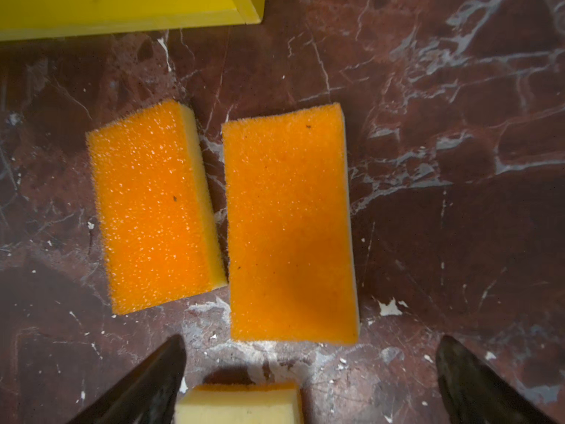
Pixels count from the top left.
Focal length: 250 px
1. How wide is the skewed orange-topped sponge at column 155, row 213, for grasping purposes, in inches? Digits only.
2.9
